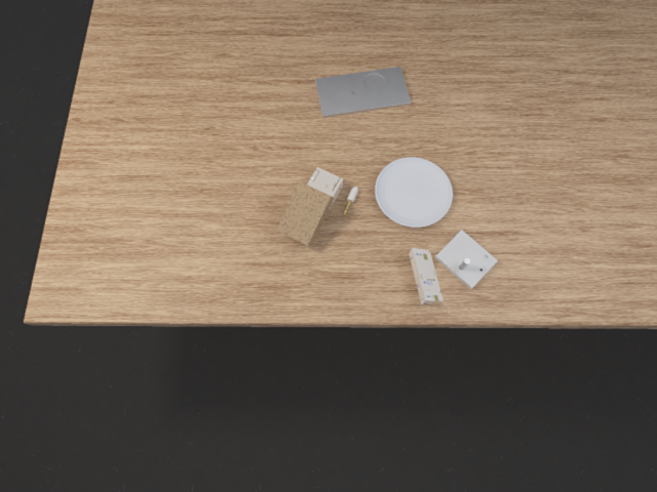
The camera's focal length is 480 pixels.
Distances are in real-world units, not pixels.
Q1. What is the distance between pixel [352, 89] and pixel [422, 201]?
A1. Approx. 282 mm

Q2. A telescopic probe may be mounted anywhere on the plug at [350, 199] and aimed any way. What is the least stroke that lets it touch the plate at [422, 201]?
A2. Approx. 32 mm

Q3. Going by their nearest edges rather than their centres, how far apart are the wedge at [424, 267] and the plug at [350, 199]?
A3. Approx. 138 mm

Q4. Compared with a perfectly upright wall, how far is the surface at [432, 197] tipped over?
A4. Approx. 90 degrees

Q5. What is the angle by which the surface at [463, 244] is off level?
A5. Approx. 0 degrees

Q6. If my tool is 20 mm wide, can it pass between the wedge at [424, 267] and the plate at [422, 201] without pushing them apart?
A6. Yes

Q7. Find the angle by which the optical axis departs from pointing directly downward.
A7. Approx. 20 degrees

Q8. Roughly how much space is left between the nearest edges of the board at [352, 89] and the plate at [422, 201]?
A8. Approx. 125 mm

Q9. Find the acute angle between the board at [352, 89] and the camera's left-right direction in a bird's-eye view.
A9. Approx. 10 degrees

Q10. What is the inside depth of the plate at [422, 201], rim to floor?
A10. Approx. 9 mm

